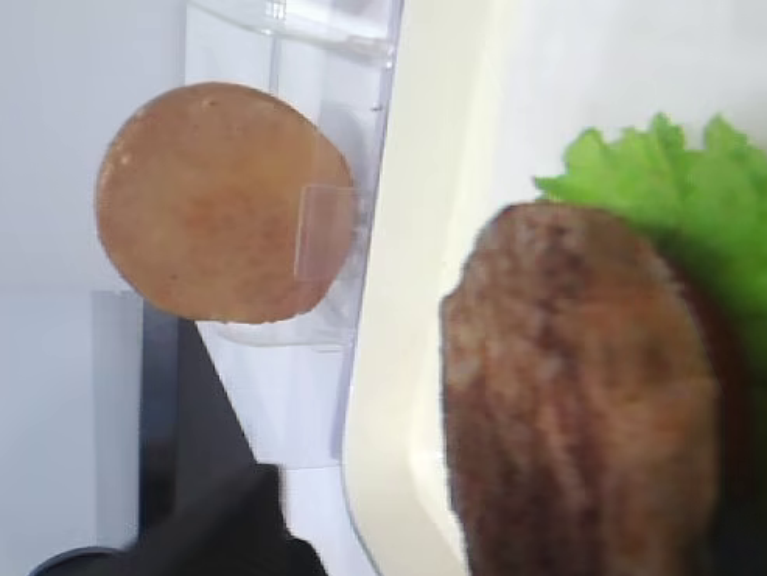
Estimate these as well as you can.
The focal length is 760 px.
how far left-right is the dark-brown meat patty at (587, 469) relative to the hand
Right: 1.4 centimeters.
